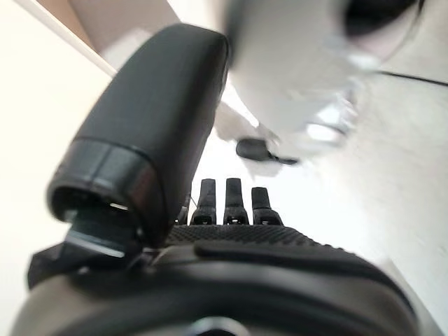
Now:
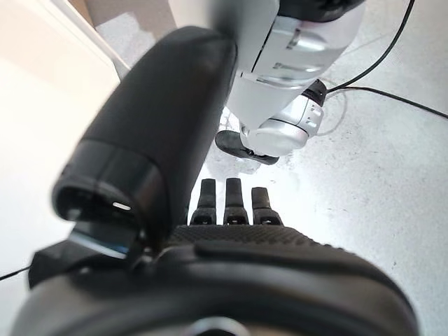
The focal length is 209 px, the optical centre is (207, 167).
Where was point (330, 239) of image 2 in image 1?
[369, 233]
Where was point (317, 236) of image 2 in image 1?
[354, 231]
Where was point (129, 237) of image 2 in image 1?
on the gripper
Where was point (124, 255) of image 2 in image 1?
on the gripper
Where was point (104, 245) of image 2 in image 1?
on the gripper
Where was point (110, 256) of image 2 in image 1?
on the gripper
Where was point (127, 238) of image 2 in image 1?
on the gripper
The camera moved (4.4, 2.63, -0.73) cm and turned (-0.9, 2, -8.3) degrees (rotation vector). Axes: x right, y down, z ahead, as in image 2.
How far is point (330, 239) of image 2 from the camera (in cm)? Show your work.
Match in image 1: (369, 233)
Lens distortion: small
Corrected for the turn = (369, 233) rotated by (0.9, -2, 8.3) degrees = (346, 249)
Parallax in x = 346 - 330 = 16 px
Pixels from centre = 346 - 207 = 139 px
Depth = (focal length * move right - pixels from centre * move ahead) / parallax = (209 * 4.4 - 139 * (-0.73)) / 16 = (919.6 - (-101.47)) / 16 = 1021.07 / 16 = 63.8 cm
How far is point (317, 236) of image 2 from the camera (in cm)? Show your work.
Match in image 1: (354, 231)
Lens distortion: small
Corrected for the turn = (354, 231) rotated by (0.9, -2, 8.3) degrees = (333, 245)
Parallax in x = 333 - 317 = 16 px
Pixels from centre = 333 - 207 = 126 px
Depth = (focal length * move right - pixels from centre * move ahead) / parallax = (209 * 4.4 - 126 * (-0.73)) / 16 = (919.6 - (-91.98)) / 16 = 1011.58 / 16 = 63.2 cm
